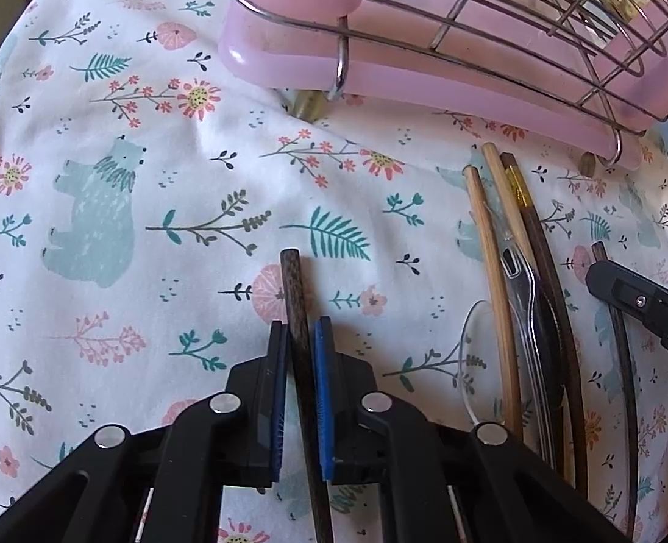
the spot at x=402, y=340 depth (from camera): 136 millimetres
more remote of the spot at x=250, y=431 and the spot at x=591, y=421: the spot at x=591, y=421
camera range to the spot at x=254, y=122: 146 millimetres
depth of the spot at x=600, y=397: 152 millimetres
